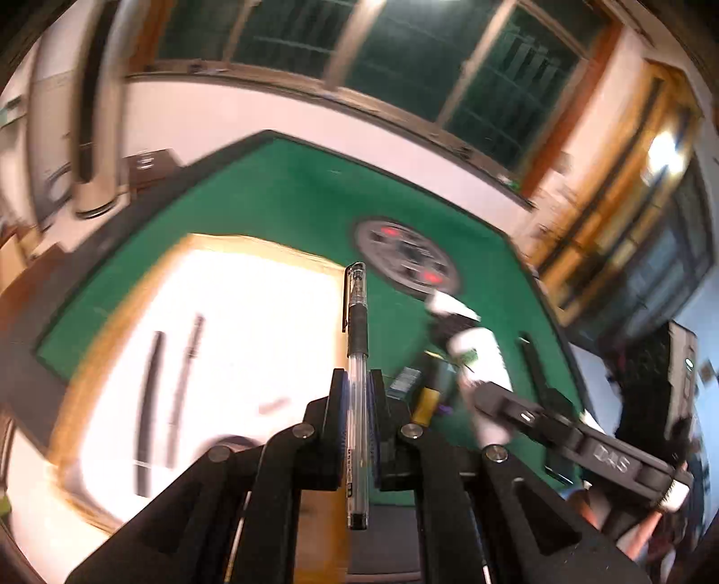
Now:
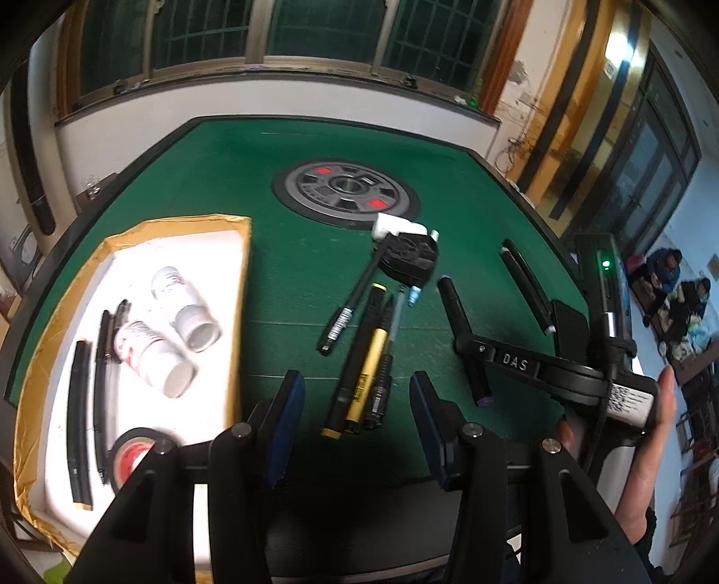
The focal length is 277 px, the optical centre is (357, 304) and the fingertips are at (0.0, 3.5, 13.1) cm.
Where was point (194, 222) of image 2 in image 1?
[294, 255]
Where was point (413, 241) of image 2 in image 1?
[464, 323]
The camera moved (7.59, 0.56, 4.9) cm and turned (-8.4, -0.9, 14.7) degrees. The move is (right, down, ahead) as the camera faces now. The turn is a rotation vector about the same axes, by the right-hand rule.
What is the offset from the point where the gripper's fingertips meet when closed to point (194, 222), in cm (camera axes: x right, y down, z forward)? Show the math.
Same point in image 1: (294, 255)
Lens distortion: too large to triangulate
Estimated depth ≈ 22.1 cm
Right of the camera ≈ -15.3 cm
Down from the camera ≈ -7.7 cm
From the fingertips = (right, down, depth) − fingertips = (-15.3, -7.7, 22.1) − (0.0, 3.5, 13.1) = (-15.3, -11.2, 9.0) cm
Between the fingers? no
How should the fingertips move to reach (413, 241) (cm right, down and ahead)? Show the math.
Same point in image 1: (464, 323)
Lens distortion: too large to triangulate
Estimated depth ≈ 28.0 cm
Right of the camera ≈ 5.9 cm
Down from the camera ≈ -6.5 cm
From the fingertips = (right, down, depth) − fingertips = (5.9, -6.5, 28.0) − (0.0, 3.5, 13.1) = (5.9, -10.0, 14.9) cm
Between the fingers? no
